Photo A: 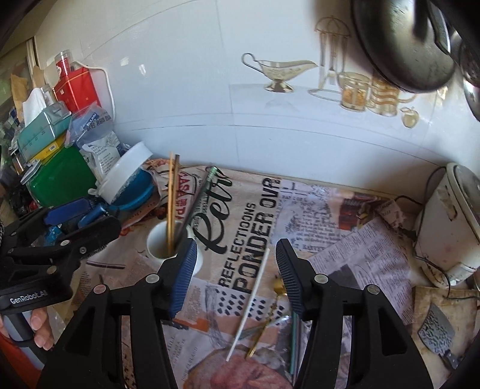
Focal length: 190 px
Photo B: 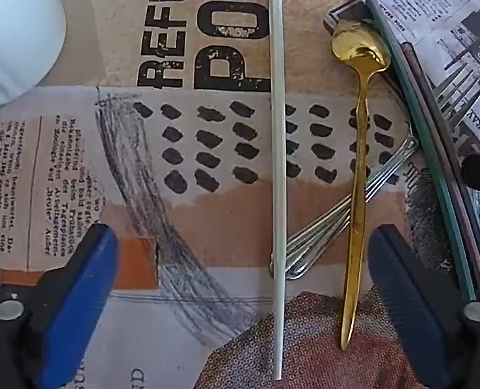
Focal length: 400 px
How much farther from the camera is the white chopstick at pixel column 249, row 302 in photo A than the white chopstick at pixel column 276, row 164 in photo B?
10.6 cm

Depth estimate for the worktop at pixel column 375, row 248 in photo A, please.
around 31.6 cm

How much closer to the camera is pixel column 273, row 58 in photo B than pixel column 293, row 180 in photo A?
22.0 cm

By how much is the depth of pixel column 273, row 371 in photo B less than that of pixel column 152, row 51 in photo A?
11.3 cm

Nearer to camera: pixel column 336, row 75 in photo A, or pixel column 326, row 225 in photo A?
pixel column 336, row 75 in photo A

